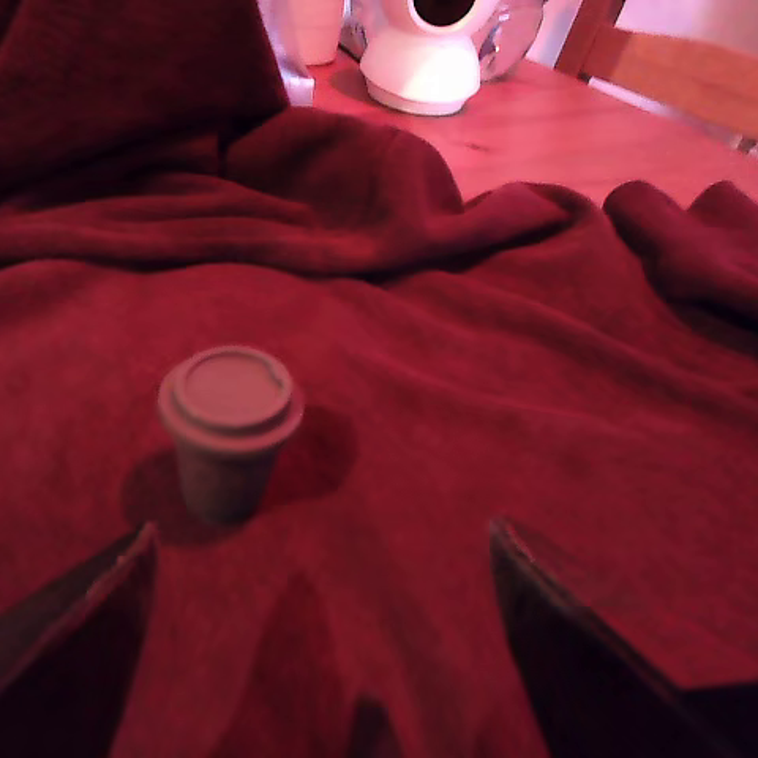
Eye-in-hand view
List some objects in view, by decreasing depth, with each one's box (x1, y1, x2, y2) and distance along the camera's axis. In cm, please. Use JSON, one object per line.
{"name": "clear plastic container", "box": [474, 0, 545, 81], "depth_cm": 51.8}
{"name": "white security camera", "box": [360, 0, 499, 115], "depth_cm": 45.7}

